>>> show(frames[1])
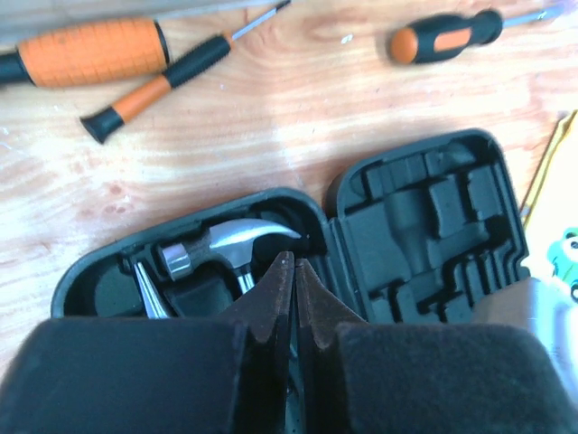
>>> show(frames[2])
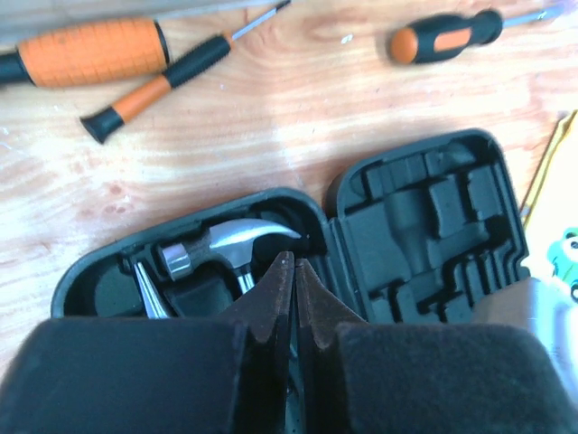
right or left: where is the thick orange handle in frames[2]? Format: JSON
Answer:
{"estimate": "left"}
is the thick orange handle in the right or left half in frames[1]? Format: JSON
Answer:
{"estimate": "left"}
